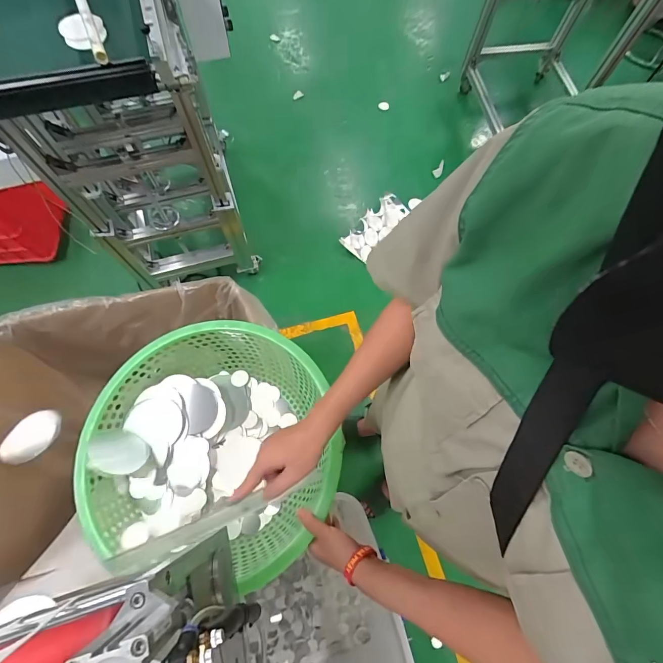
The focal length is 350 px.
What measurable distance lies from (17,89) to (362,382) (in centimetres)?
79.4

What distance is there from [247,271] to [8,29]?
944 mm

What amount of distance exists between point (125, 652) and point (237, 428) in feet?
1.539

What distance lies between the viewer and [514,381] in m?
0.241

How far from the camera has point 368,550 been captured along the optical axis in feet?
1.590

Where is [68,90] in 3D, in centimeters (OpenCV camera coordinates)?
(-48.5, -44.5, 65.0)

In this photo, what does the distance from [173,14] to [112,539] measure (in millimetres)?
1109

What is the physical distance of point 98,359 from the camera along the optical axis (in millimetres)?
983

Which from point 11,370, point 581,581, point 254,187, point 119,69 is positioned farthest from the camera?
point 254,187

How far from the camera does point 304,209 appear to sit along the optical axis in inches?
70.59

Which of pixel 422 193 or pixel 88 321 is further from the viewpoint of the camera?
pixel 422 193

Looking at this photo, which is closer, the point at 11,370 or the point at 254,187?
the point at 11,370

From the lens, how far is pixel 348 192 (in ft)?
6.047

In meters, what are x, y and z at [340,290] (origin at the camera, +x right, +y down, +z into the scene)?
(0.045, -0.209, 1.789)

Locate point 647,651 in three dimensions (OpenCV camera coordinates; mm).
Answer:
(150, 152, 167)

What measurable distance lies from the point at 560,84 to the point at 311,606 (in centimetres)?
289.2

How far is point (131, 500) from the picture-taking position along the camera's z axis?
2.055 feet

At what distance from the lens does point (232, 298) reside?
0.836 metres

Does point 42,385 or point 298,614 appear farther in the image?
point 298,614

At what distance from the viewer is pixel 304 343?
156.8cm

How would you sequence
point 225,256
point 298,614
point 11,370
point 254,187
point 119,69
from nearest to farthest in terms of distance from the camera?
point 119,69 → point 11,370 → point 298,614 → point 225,256 → point 254,187

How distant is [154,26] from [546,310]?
839mm

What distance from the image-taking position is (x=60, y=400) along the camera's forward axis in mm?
877
